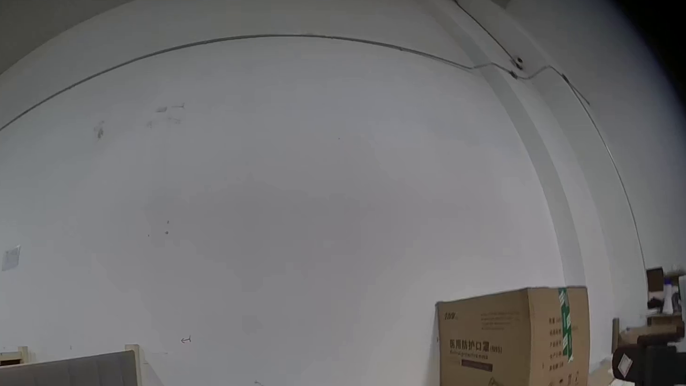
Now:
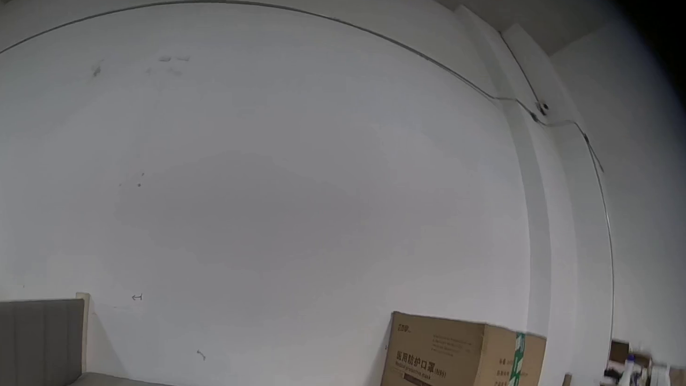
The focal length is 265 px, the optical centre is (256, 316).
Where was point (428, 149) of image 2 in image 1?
[426, 136]
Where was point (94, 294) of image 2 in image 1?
[142, 344]
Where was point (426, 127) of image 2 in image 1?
[418, 114]
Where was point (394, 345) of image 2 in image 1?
[444, 335]
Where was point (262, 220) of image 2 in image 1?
[292, 242]
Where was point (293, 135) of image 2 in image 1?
[299, 155]
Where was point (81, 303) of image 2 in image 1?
[132, 354]
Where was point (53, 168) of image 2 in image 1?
[78, 232]
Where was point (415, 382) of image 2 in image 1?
[473, 365]
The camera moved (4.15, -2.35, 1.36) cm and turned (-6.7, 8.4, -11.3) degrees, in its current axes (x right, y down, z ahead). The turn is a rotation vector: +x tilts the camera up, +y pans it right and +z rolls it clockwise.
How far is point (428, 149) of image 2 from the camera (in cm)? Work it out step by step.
Same point in image 1: (426, 136)
Lens distortion: too large to triangulate
Estimated depth ≈ 119.7 cm
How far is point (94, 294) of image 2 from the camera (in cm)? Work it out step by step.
Same point in image 1: (142, 344)
Lens distortion: too large to triangulate
Estimated depth ≈ 113.3 cm
